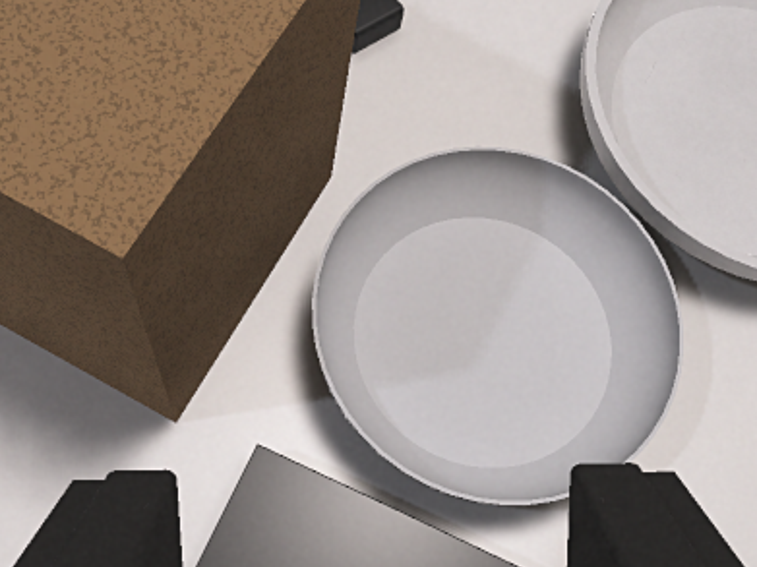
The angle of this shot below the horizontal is 68°.
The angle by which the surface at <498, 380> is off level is 0°.
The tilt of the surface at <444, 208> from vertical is 46°.
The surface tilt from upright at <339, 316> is 43°.
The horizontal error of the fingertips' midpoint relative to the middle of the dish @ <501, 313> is 10 centimeters.
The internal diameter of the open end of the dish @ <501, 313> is 12 centimeters.
